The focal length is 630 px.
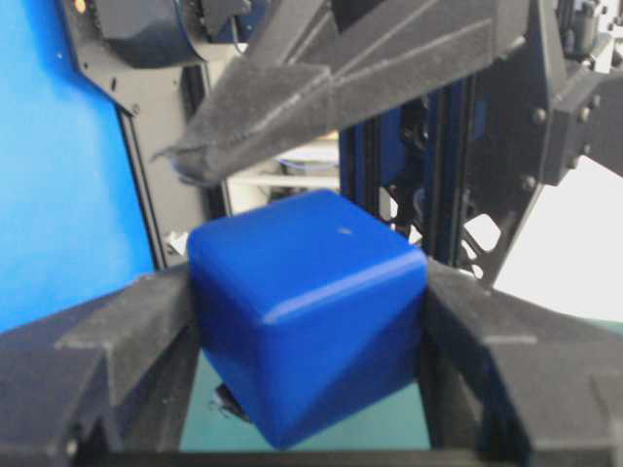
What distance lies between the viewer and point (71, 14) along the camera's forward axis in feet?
1.506

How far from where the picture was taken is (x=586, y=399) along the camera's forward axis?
0.078 metres

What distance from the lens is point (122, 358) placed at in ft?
0.318

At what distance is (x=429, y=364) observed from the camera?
0.134m

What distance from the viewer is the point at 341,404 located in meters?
0.133

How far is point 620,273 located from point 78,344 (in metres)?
2.277

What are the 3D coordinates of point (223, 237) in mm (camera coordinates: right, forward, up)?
(-18, 134, 1)

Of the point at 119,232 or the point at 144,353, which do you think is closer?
the point at 144,353

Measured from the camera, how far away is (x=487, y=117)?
0.210 metres

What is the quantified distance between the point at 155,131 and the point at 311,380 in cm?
51.1

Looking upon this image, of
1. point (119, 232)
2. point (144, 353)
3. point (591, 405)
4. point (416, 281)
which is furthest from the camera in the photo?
point (119, 232)

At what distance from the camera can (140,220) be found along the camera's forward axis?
23.08 inches

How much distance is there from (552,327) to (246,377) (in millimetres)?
59

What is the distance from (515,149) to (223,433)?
44.1cm

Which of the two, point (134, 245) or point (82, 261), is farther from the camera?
point (134, 245)

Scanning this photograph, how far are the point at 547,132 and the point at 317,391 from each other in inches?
4.91

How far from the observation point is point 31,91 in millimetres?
448

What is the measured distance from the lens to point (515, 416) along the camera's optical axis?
3.06 inches

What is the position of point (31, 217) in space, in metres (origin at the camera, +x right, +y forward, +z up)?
(-0.201, 0.461, 0.018)

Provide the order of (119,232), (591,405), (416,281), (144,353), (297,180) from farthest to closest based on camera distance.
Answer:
(297,180) > (119,232) > (416,281) > (144,353) > (591,405)

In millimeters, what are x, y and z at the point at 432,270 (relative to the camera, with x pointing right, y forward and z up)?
(28, 141, -7)

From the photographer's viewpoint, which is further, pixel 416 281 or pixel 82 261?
pixel 82 261
